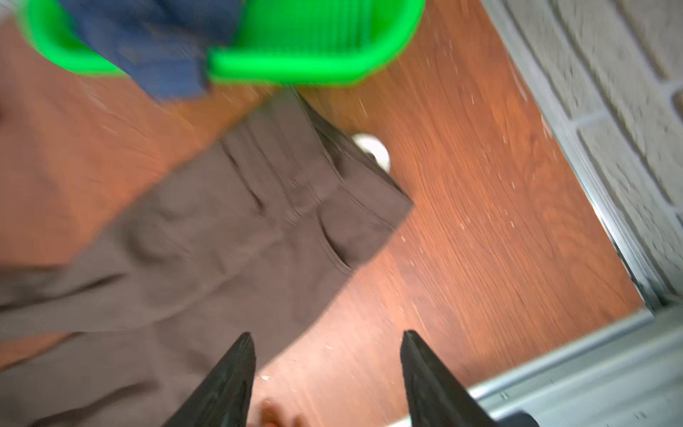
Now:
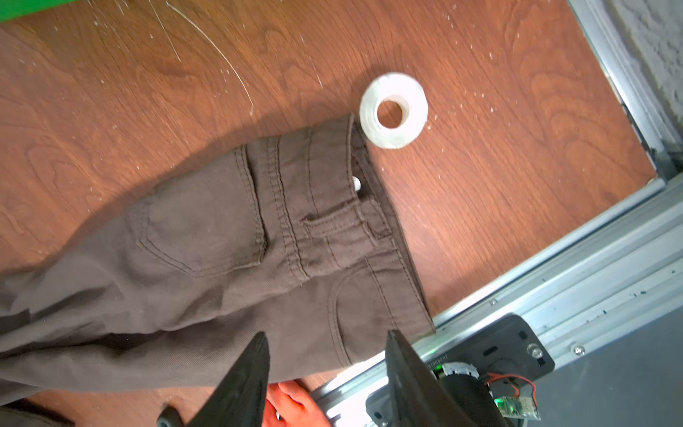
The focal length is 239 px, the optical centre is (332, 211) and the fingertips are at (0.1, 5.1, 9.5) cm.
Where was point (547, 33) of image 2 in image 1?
[555, 180]
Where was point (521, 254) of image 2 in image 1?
[532, 351]
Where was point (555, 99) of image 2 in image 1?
[561, 227]
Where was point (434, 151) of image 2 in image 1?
[465, 246]
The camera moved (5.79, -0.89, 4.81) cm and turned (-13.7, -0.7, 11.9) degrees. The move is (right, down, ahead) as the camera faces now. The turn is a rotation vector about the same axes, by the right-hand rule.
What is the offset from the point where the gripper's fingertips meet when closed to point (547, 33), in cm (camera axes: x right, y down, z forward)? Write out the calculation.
In image 1: (555, 180)
Lens distortion: small, but non-square pixels can throw off triangulation
Estimated depth: about 19.2 cm
Right of the camera: about 17.3 cm
Down from the camera: about -13.3 cm
From the fingertips = (right, down, depth) - fingertips = (17.3, -13.3, 19.2) - (0.1, 5.1, 9.5) = (17.2, -18.4, 9.7) cm
Between the fingers? no
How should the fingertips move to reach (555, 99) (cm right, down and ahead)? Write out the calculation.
In image 1: (561, 227)
Lens distortion: small, but non-square pixels can throw off triangulation
Estimated depth: about 20.2 cm
Right of the camera: about 18.9 cm
Down from the camera: about -8.8 cm
From the fingertips = (right, down, depth) - fingertips = (18.9, -8.8, 20.2) - (0.1, 5.1, 9.5) = (18.8, -13.9, 10.7) cm
Between the fingers? no
